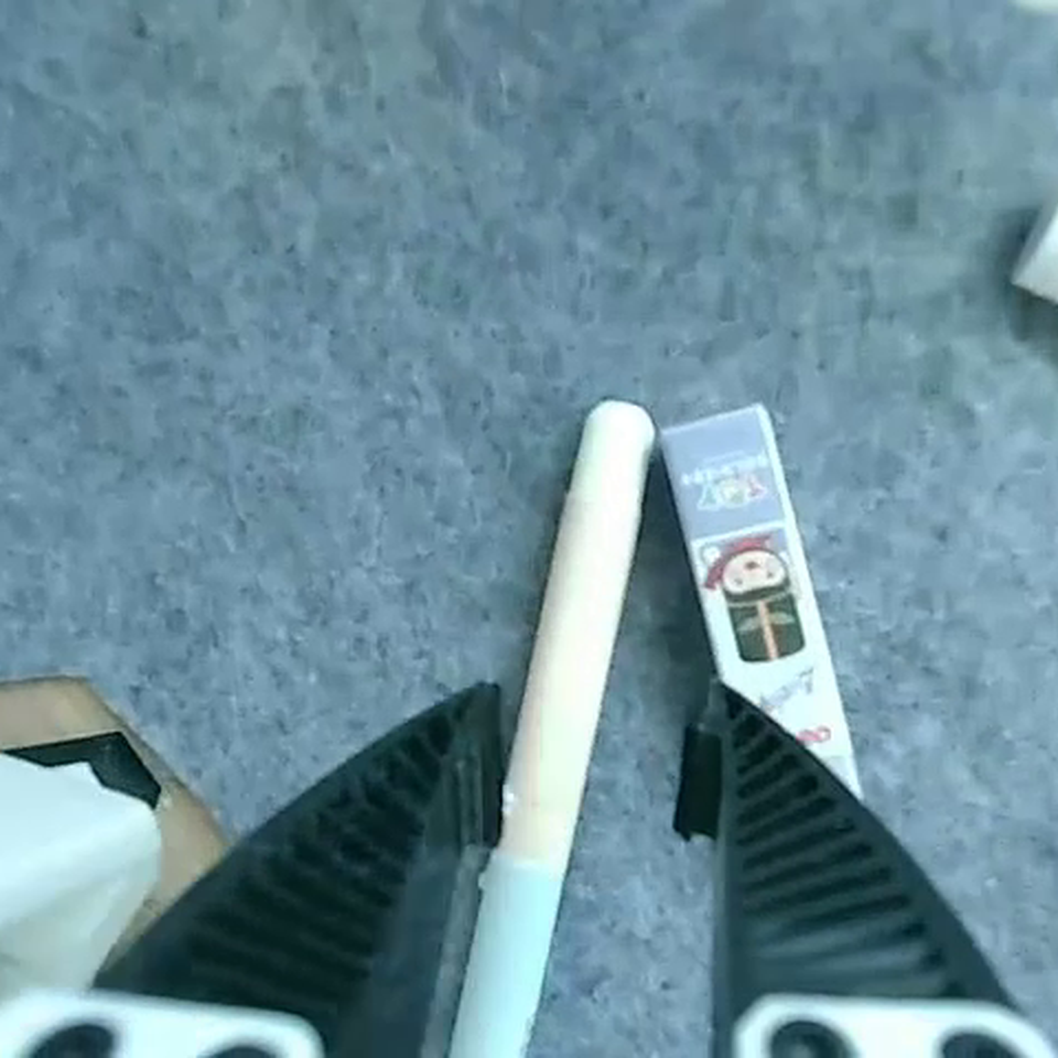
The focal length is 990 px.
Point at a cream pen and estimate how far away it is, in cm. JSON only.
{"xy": [554, 631], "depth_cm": 15.7}
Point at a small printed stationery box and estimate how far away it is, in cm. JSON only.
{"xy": [752, 574], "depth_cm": 14.6}
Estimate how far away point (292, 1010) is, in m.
0.077
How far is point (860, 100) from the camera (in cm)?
16.4
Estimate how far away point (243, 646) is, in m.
0.173
